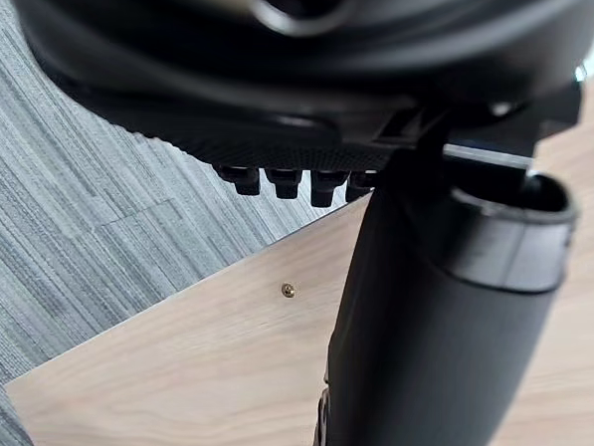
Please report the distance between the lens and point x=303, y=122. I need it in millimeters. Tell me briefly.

Measured from the camera, point x=303, y=122 is 49 mm away.

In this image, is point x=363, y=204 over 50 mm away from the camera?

Yep.

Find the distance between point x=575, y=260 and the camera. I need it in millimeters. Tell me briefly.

Seen from the camera, point x=575, y=260 lies at a depth of 88 mm.

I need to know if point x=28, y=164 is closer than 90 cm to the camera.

Yep.

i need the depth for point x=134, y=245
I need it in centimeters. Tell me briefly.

Point x=134, y=245 sits 76.5 cm from the camera.

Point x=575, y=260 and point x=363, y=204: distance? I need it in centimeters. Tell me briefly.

Going straight from point x=575, y=260 to point x=363, y=204 covers 7.0 cm.

